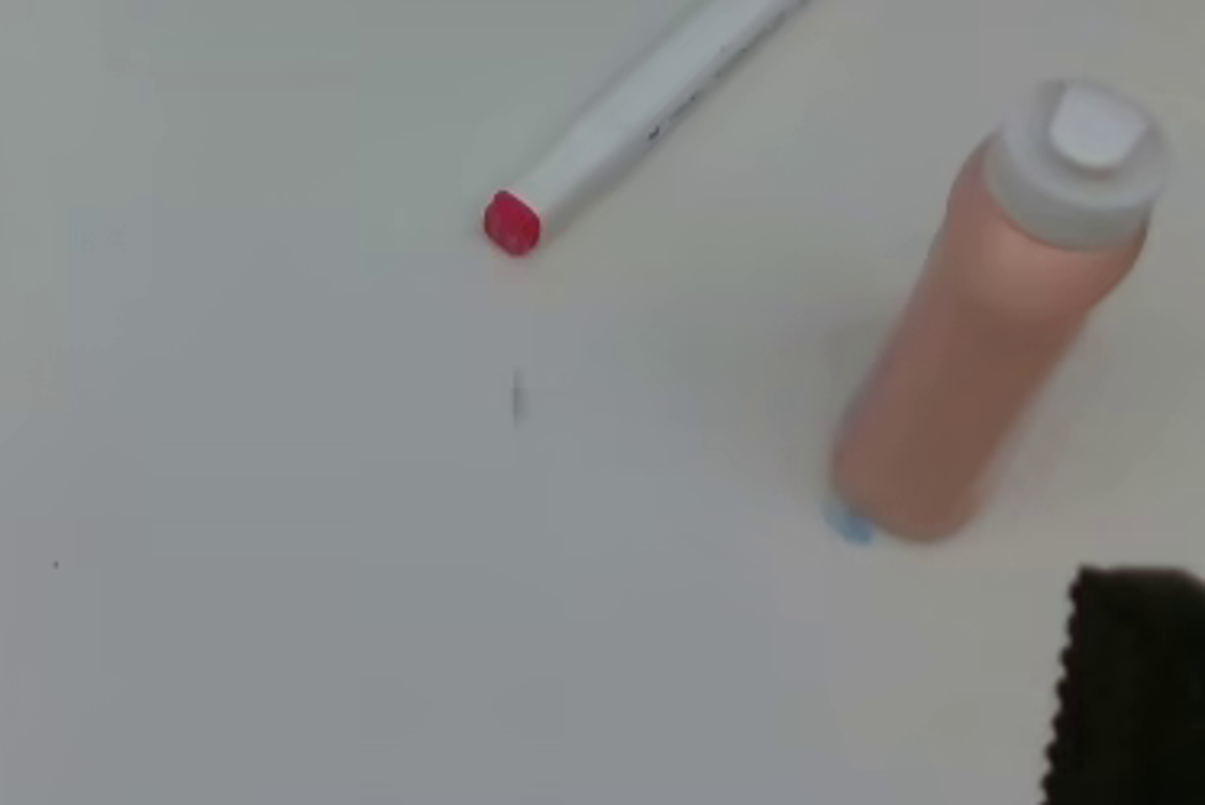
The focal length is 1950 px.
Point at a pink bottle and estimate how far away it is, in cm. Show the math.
Position in the image: (1045, 234)
Endpoints: (925, 273), (1066, 344)
Span in the image = sqrt((1066 - 925)**2 + (344 - 273)**2) = 158 px
True span ~ 2.7 cm
Distance = focal length * true span / span in the image = 1950 * 2.7 / 158 = 33.3 cm
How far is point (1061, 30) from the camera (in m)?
0.49
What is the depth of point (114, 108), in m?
0.45
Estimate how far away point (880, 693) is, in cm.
40.5
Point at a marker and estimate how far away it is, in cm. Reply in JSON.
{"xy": [628, 121], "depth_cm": 44.9}
